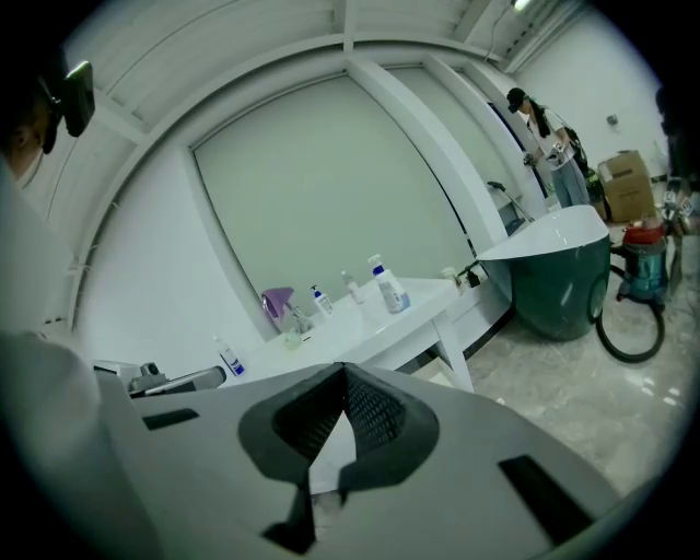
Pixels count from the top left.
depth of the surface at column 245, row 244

96.8 cm

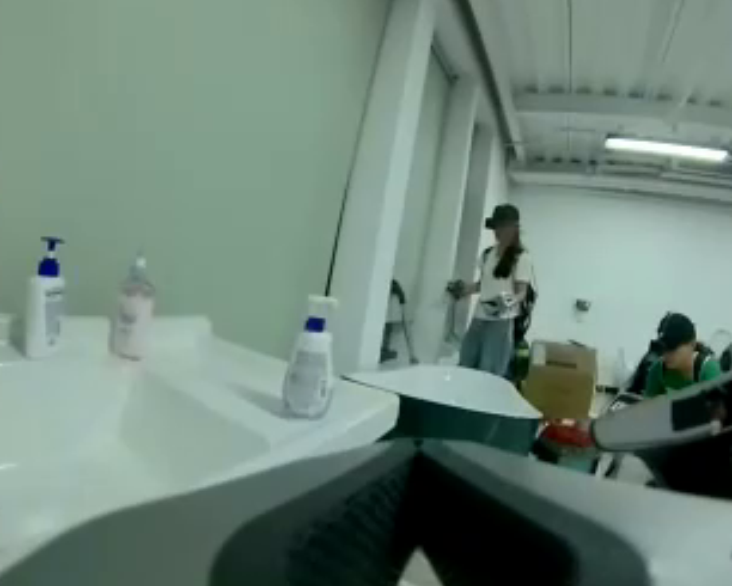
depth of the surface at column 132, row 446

49.7 cm

